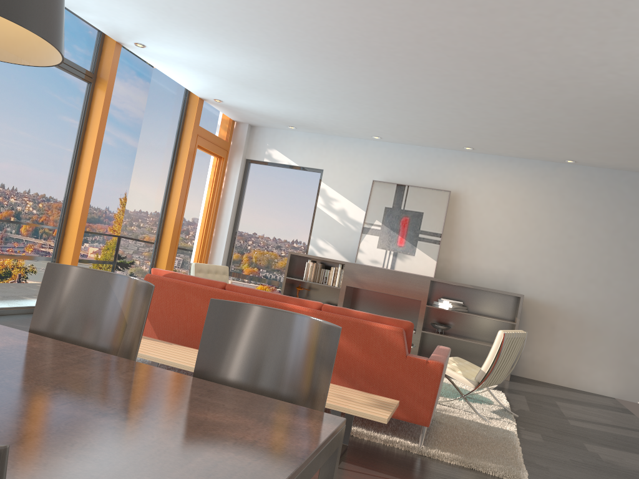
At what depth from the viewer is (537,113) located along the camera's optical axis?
607 centimetres

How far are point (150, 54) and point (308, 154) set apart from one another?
3.27m

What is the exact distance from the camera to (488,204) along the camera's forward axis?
828cm

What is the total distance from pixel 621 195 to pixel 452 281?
2629mm

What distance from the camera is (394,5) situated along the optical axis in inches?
165

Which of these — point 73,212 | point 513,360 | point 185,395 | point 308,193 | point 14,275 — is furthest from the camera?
point 308,193

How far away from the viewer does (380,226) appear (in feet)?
27.7

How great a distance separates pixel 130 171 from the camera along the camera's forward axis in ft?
23.6

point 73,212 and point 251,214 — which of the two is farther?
point 251,214

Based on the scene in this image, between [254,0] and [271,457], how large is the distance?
4119 millimetres

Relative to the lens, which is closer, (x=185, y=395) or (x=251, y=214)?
(x=185, y=395)

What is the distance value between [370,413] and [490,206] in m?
5.80

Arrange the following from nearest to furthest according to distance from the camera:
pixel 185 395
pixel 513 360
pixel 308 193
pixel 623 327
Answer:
1. pixel 185 395
2. pixel 513 360
3. pixel 623 327
4. pixel 308 193

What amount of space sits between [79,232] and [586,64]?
536 centimetres

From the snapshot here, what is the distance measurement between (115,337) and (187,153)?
20.8 feet

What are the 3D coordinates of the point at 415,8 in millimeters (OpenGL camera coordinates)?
(728, 1708, -4176)

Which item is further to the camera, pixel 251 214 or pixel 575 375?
pixel 251 214

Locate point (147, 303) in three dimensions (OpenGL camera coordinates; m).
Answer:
(-0.62, -0.25, -1.99)

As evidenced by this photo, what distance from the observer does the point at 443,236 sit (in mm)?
8417

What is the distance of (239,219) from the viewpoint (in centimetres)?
945

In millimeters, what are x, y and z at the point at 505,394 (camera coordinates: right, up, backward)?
(2146, -1842, -6374)

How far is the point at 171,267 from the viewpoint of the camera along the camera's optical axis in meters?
8.20

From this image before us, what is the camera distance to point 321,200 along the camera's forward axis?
9.00 m
